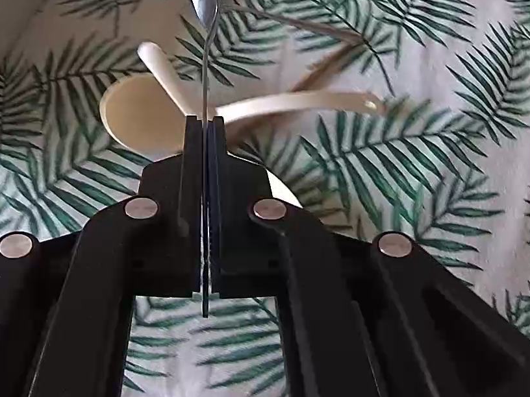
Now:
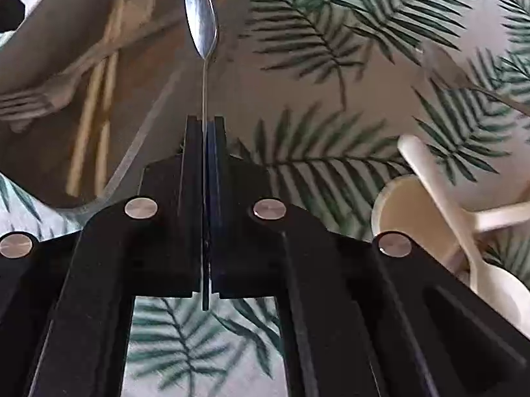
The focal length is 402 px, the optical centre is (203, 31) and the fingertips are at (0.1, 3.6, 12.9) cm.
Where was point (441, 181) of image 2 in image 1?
[176, 79]
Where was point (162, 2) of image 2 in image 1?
out of view
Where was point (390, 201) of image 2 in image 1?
[118, 95]
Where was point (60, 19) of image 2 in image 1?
out of view
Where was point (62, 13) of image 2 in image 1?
out of view
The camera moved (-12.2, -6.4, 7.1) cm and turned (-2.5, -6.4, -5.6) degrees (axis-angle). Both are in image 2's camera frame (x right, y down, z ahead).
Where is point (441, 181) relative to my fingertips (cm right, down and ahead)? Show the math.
In image 1: (176, 79)
Lens distortion: too large to triangulate
Estimated depth ≈ 17.9 cm
Right of the camera ≈ 12.9 cm
Down from the camera ≈ 8.2 cm
Offset = (right, down, depth) − fingertips = (12.9, 8.2, 17.9) − (0.1, 3.6, 12.9) = (12.8, 4.6, 5.0) cm
Between the fingers? no
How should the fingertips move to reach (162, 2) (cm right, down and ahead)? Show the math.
In image 1: out of view, so can't triangulate
Estimated depth ≈ 30.8 cm
Right of the camera = (x − centre x) × depth / focal length = (162 − 203) × 30.8 / 402 = -3.1 cm
Down from the camera = (y − centre y) × depth / focal length = (2 − 31) × 30.8 / 402 = -2.2 cm
Offset = (right, down, depth) − fingertips = (-3.1, -2.2, 30.8) − (0.1, 3.6, 12.9) = (-3.2, -5.8, 17.9) cm
Between the fingers? no
